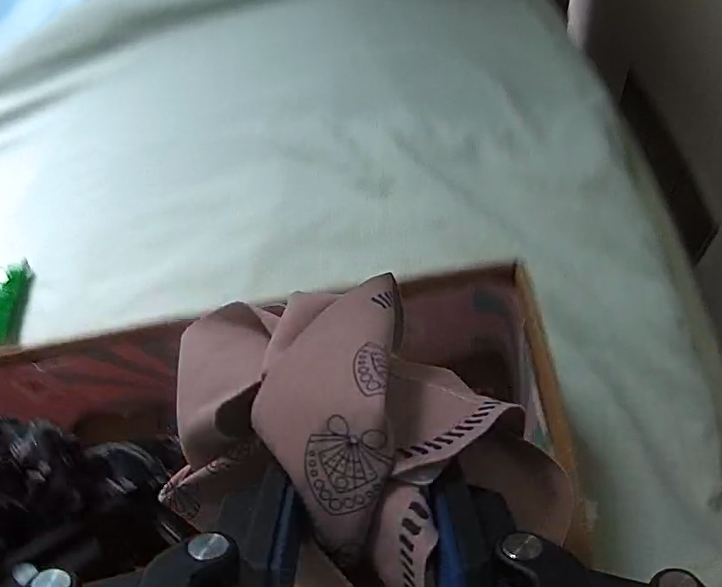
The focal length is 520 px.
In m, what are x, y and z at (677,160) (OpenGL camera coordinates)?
(0.357, 0.154, -0.499)

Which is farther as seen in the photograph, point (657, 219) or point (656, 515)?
point (657, 219)

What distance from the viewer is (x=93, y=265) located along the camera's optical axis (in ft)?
1.227

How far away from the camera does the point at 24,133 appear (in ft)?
1.565

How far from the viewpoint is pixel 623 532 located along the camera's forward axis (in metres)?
0.219

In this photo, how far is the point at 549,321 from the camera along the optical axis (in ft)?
0.883

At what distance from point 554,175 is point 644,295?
0.094 m

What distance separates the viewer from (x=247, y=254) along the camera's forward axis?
1.113 feet

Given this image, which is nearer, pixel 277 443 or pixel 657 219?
pixel 277 443

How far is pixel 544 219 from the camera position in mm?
295

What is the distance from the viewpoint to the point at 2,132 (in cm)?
49.1

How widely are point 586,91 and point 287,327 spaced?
12.34 inches

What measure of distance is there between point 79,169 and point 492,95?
0.364 meters

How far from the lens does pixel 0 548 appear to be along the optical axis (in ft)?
0.343

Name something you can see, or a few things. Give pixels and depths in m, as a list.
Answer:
- box (537, 348): 0.175 m
- dusty-pink printed cloth (350, 416): 0.096 m
- black scarf (19, 475): 0.118 m

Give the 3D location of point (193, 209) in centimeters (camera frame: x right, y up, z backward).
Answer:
(-12.4, 6.3, -36.9)

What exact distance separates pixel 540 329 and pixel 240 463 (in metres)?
0.116

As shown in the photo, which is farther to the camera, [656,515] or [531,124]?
[531,124]
